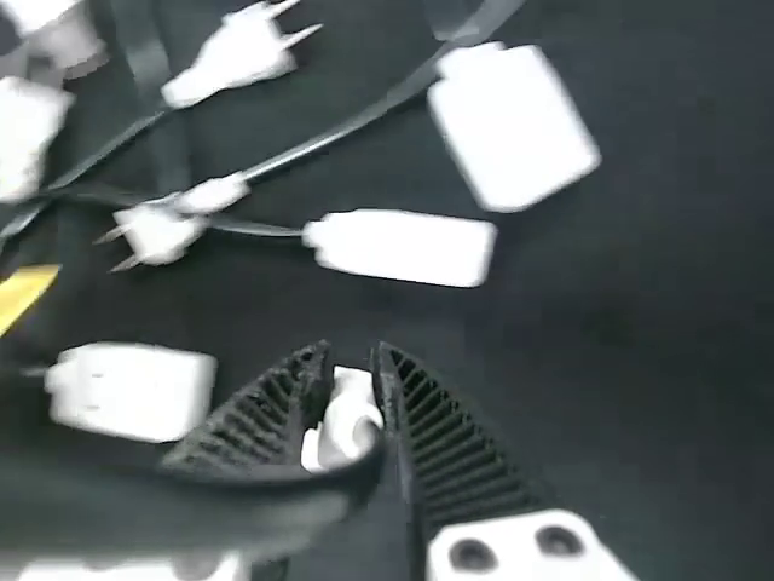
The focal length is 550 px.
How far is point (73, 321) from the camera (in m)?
0.224
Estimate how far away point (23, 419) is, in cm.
22.1
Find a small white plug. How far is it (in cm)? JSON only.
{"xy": [160, 235], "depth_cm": 21.1}
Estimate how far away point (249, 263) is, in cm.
21.6
